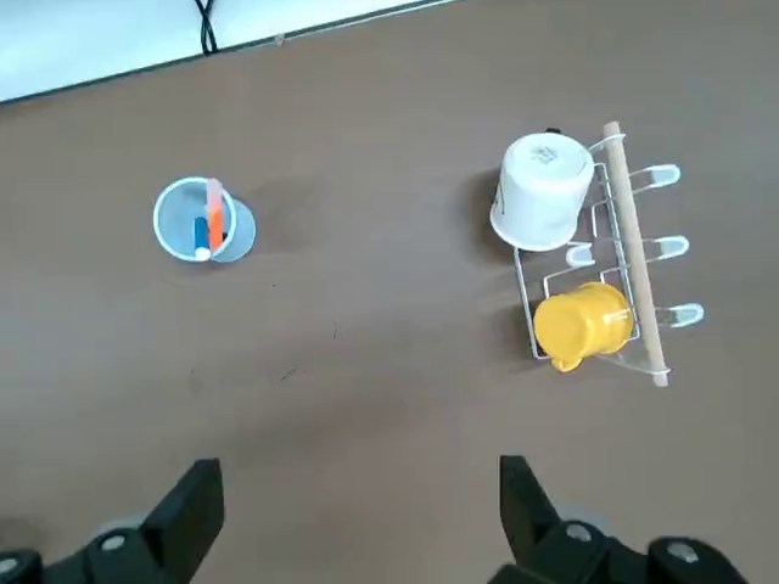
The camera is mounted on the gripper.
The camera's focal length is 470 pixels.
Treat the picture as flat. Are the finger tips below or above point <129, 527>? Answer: Above
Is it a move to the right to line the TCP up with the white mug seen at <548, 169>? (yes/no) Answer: Yes
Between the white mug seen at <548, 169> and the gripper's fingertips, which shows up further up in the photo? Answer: The white mug seen at <548, 169>
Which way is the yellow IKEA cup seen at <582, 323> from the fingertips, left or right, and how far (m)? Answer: 0.188 m to the right
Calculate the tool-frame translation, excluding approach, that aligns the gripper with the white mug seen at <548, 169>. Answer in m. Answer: 0.156 m to the right, 0.138 m up
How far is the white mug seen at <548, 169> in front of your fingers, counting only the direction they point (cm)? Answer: 30.6 cm
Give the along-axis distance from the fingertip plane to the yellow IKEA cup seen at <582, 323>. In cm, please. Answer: 29.0 cm
